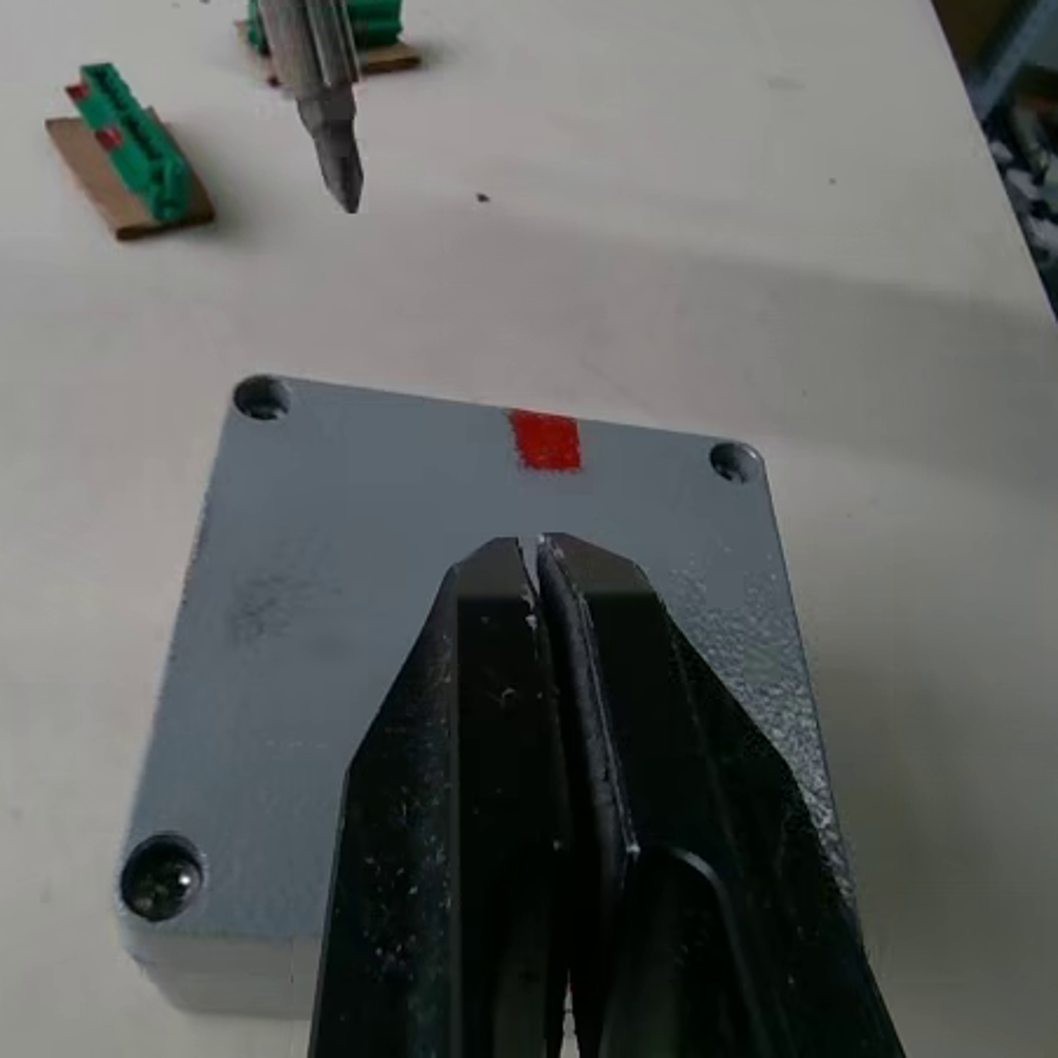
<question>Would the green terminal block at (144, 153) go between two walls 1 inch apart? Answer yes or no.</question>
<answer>Yes.</answer>
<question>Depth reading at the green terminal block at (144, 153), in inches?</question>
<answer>The green terminal block at (144, 153) sits about 8.4 inches away.</answer>
